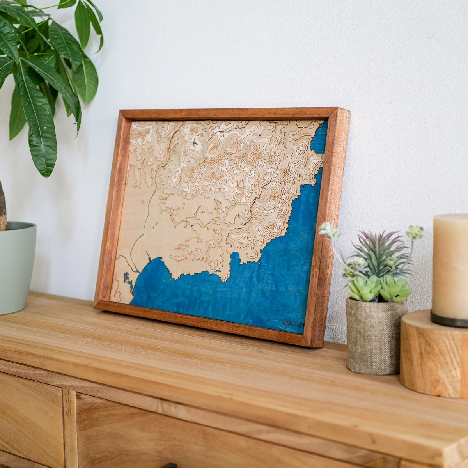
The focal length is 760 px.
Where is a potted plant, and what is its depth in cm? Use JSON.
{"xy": [374, 296], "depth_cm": 87.4}
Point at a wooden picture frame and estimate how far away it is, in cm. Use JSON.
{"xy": [323, 212], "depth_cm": 95.1}
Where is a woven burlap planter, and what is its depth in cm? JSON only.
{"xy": [373, 336], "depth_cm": 86.7}
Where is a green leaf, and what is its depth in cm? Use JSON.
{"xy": [39, 124], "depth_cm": 104.0}
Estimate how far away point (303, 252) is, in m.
0.97
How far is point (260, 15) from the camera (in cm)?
103.2
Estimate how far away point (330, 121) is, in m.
0.96
